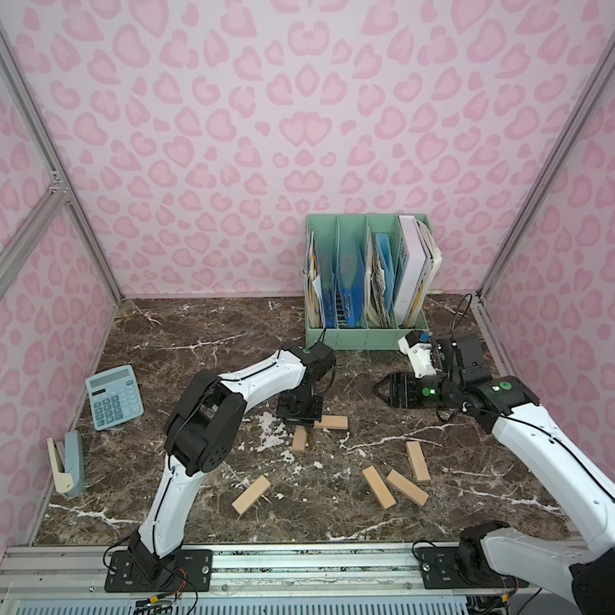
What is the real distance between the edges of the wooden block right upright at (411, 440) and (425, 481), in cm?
9.3
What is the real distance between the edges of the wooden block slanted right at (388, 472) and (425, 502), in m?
0.096
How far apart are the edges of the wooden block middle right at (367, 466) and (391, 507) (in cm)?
9.4
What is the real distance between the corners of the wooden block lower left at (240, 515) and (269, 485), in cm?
8.6
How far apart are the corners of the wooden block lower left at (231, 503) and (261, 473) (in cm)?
8.7
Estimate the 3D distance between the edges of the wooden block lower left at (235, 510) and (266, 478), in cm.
9.1
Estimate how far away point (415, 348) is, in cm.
73.1
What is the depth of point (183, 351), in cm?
109.9
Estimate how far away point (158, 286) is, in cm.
125.1
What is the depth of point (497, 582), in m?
0.729
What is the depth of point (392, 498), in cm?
82.8
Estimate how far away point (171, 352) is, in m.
1.097
